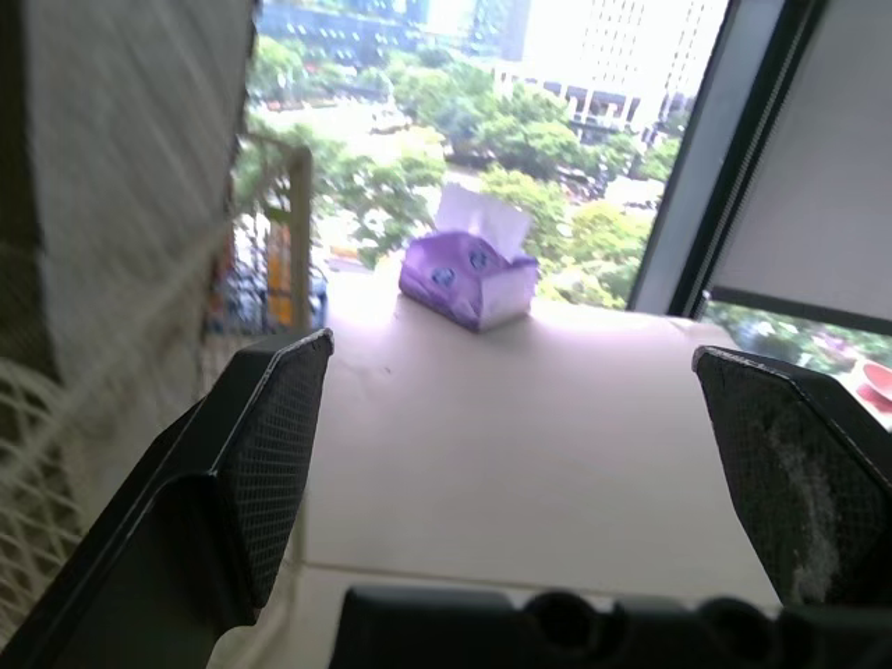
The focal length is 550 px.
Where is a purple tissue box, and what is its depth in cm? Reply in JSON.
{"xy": [453, 272], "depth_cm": 53.1}
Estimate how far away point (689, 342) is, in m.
0.578
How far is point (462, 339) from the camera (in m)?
0.538
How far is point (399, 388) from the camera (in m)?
0.453
